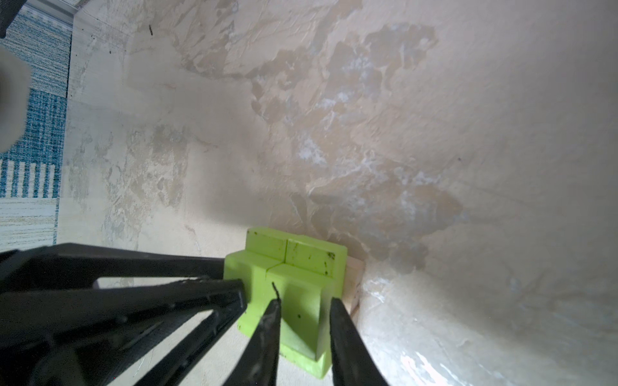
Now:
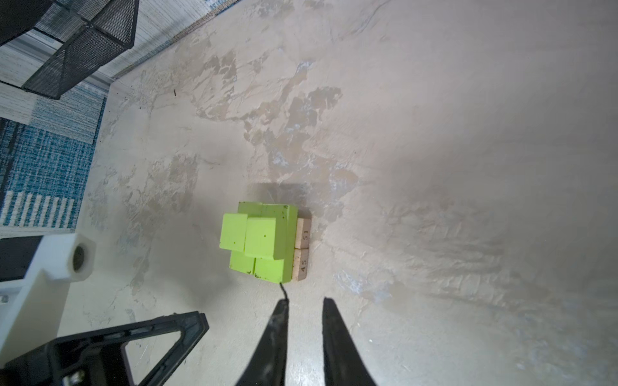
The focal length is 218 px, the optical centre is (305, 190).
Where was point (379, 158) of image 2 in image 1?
[516, 178]
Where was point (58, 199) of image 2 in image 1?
[35, 165]
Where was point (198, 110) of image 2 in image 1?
[183, 59]
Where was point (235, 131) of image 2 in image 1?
[238, 97]
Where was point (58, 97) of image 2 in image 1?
[5, 34]
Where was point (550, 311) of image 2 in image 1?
out of view
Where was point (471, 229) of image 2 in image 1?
out of view
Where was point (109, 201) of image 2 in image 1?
[89, 176]
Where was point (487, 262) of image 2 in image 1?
out of view
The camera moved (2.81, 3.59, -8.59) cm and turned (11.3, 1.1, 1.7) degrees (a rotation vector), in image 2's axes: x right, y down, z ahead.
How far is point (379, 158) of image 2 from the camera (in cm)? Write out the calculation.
In image 1: (516, 178)
Lens distortion: small
Without the rotation = (516, 178) rotated by (-11.3, -1.1, -1.7) degrees = (509, 215)
Parallax in x = 509 - 379 = 130 px
Pixels from centre = 509 - 305 = 204 px
Depth = (focal length * move right - pixels from centre * move ahead) / parallax = (218 * 2.81 - 204 * (-8.59)) / 130 = (612.58 - (-1752.36)) / 130 = 2364.94 / 130 = 18.2 cm
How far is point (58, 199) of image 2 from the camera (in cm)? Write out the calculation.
In image 1: (35, 165)
Lens distortion: small
Without the rotation = (35, 165) rotated by (-11.3, -1.1, -1.7) degrees = (24, 216)
Parallax in x = 24 - 58 = -34 px
Pixels from centre = 24 - 305 = -281 px
Depth = (focal length * move right - pixels from centre * move ahead) / parallax = (218 * 2.81 - (-281) * (-8.59)) / (-34) = (612.58 - 2413.79) / (-34) = -1801.21 / (-34) = 53.0 cm
